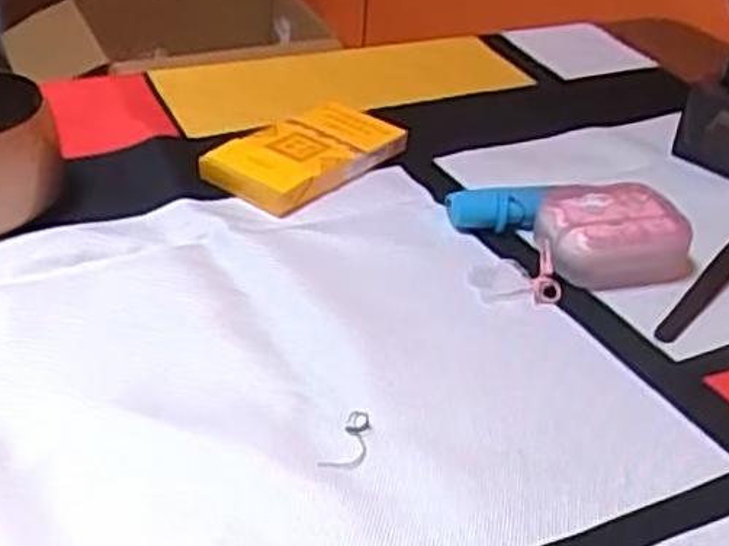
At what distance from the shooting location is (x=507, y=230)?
450 mm

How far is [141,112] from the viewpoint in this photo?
1.739ft

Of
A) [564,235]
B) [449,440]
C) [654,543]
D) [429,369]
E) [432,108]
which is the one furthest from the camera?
[432,108]

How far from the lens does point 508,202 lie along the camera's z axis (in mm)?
447

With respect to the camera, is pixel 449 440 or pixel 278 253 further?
pixel 278 253

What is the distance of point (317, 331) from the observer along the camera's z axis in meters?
0.380

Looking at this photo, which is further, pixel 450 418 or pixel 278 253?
pixel 278 253

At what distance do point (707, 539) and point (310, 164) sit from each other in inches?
10.24

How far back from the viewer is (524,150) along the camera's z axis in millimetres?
529

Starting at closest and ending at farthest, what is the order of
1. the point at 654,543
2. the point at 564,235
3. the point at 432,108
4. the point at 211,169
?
the point at 654,543, the point at 564,235, the point at 211,169, the point at 432,108

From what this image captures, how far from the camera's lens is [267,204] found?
0.456 metres

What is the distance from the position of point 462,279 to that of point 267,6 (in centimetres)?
93.3

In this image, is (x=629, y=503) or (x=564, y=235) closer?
(x=629, y=503)

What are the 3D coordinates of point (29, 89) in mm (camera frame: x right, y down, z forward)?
(-162, -89, 450)

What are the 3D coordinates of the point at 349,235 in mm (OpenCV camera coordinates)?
(-7, -17, 439)

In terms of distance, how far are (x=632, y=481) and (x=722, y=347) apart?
9.9 centimetres

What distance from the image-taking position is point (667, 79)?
2.040 ft

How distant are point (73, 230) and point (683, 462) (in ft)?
0.915

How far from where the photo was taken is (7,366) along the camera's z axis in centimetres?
34.9

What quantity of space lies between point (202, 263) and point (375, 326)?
0.087 meters

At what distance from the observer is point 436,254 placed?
43.2 centimetres

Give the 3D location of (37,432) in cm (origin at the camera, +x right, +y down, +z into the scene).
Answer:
(-11.3, 5.5, 32.0)

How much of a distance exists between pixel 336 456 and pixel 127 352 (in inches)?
3.79
